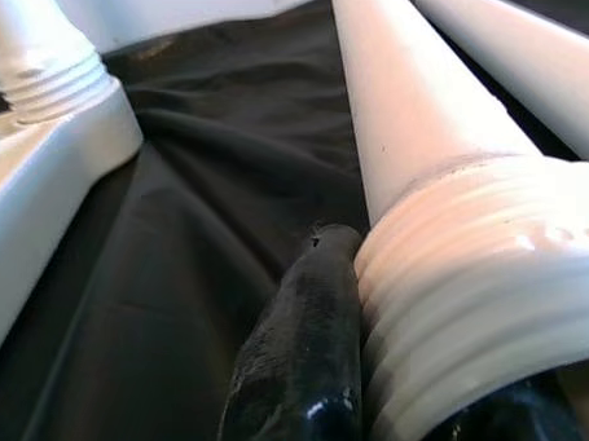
Report the point-to-point distance between the loose white leg near (483, 274) and the spot at (399, 318). Report lengths in millimetres. Number only. Answer: 12
In the actual world, the spot at (439, 226) is how far from the spot at (369, 408)? Report lengths in millimetres. Number only. Answer: 25
what is distance of the spot at (439, 226) to the camera
Report lengths in millimetres. Number only. Answer: 68
Can you measure the spot at (390, 295) to the spot at (403, 198)? Report lengths in millimetres. Number only. Answer: 20
Distance of the loose white leg near (483, 274) from the lens? Report lengths in millimetres. Number only. Answer: 59
I'm wondering how far the spot at (452, 168) is from the spot at (352, 277). Report lengths in millimetres. Number only. Answer: 23
Say the depth of the spot at (452, 168). Report lengths in millimetres. Number only. Answer: 79
Compute the depth of the spot at (352, 277) in camera coordinates. Report lengths in millimetres. Number only. Answer: 74
